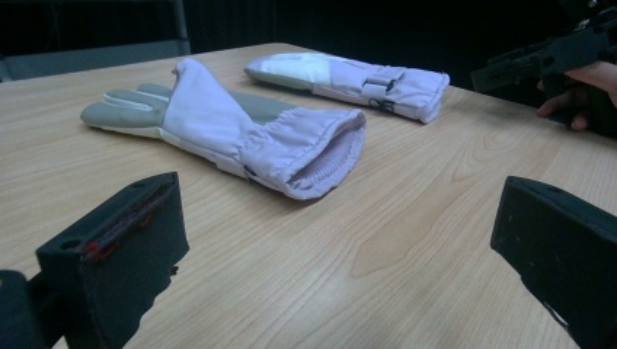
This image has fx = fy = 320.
est. length of the glove at pixel [399, 90]: 212 mm
